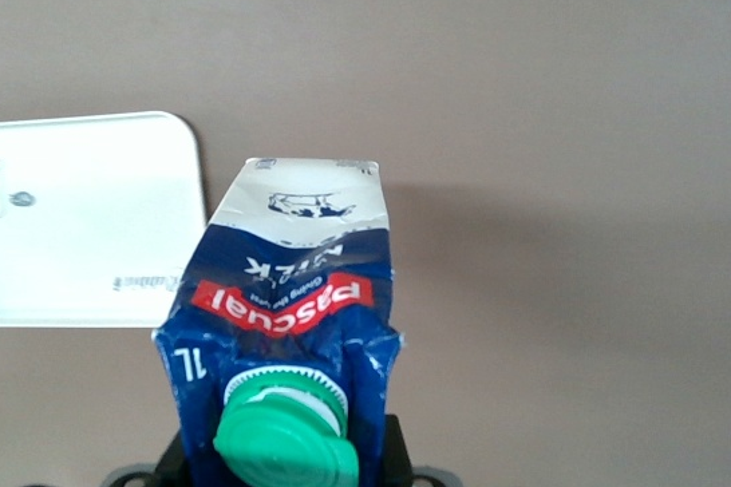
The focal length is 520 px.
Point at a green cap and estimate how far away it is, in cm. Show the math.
Pixel: (283, 443)
Edge pixels: (214, 438), (346, 430)
Apparent size = √((346 - 214)² + (438 - 430)²) = 132 px
Actual size ≈ 3.1 cm
Distance = focal length · actual size / apparent size = 520 · 3.1 / 132 = 12.2 cm
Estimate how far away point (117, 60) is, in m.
0.486
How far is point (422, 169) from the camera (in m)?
0.475
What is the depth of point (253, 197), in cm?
19.4
